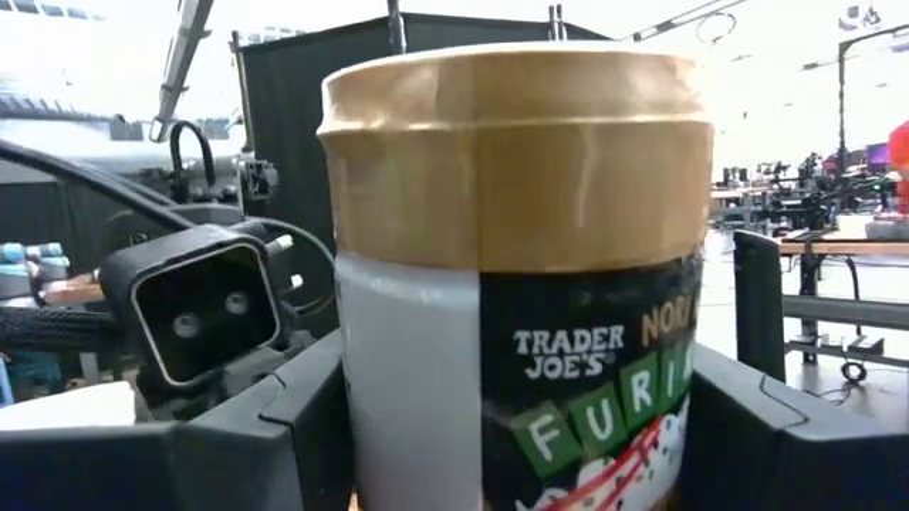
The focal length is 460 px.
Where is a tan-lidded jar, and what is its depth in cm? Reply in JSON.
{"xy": [519, 154], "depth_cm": 5.3}
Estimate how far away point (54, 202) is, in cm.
353.3
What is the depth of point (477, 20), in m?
1.372
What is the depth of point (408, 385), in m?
0.064
